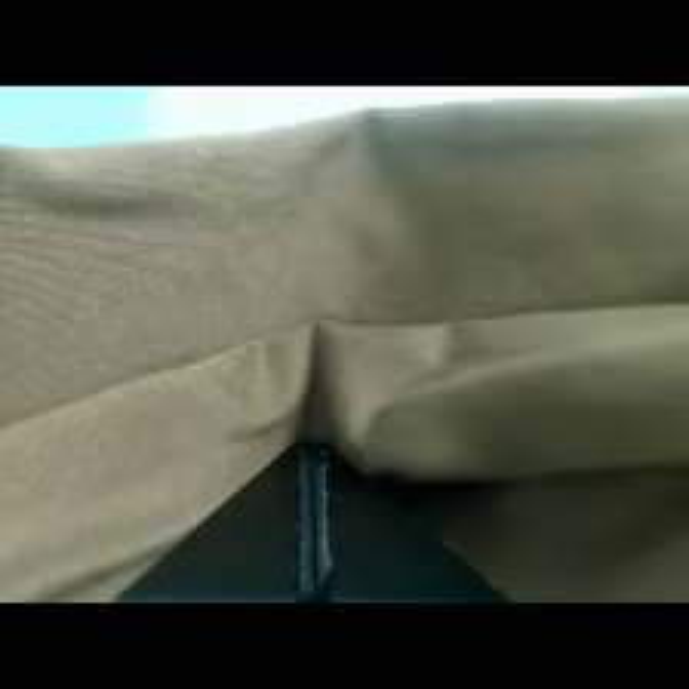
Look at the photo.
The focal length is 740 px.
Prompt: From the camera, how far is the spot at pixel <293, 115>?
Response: 7.6 inches.

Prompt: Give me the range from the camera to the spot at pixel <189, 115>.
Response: 6.8 inches.

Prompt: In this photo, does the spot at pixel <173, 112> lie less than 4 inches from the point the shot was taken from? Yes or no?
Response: No.

